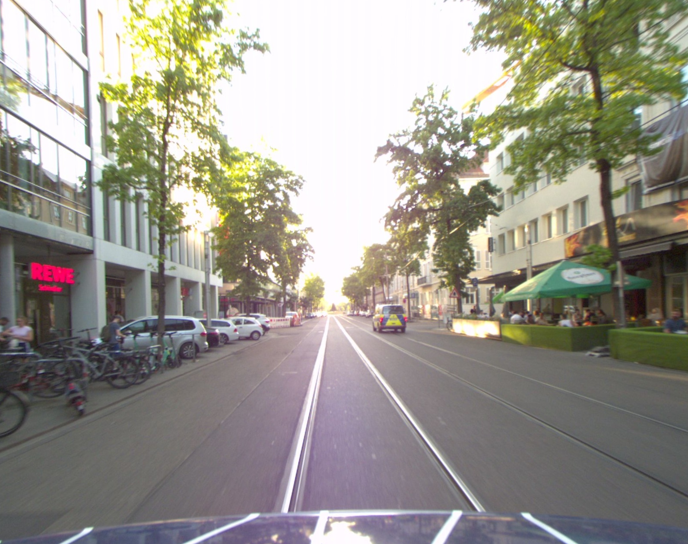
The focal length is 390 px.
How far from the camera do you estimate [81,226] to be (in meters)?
14.7

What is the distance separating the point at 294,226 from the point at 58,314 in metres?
30.3

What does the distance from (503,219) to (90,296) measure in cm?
2825

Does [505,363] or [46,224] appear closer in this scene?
[505,363]

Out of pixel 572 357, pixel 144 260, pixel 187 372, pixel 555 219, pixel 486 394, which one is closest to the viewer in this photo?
pixel 486 394

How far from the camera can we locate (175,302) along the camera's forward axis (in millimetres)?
22727

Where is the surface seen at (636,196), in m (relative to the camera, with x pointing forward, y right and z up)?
(19.08, 13.14, 3.26)

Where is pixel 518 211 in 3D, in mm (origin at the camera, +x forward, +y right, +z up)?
(29282, 12201, 4100)

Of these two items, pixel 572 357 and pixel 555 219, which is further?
pixel 555 219

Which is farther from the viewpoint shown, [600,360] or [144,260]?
[144,260]

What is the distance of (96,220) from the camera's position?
1521 centimetres

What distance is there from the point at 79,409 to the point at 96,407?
1.14 m

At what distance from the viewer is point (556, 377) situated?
931cm

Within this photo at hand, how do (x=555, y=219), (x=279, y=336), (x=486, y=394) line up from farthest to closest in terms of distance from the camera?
1. (x=279, y=336)
2. (x=555, y=219)
3. (x=486, y=394)

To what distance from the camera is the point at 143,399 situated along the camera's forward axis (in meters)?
8.23

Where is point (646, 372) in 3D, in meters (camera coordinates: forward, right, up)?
(10.13, 7.58, -2.57)

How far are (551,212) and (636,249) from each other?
34.8ft

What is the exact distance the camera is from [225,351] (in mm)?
17996

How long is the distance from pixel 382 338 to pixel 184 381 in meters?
14.4

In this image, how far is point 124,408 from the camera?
738 centimetres

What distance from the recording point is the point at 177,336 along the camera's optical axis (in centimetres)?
1410

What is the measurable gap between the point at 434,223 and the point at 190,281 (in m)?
17.6

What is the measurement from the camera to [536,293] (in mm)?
15520
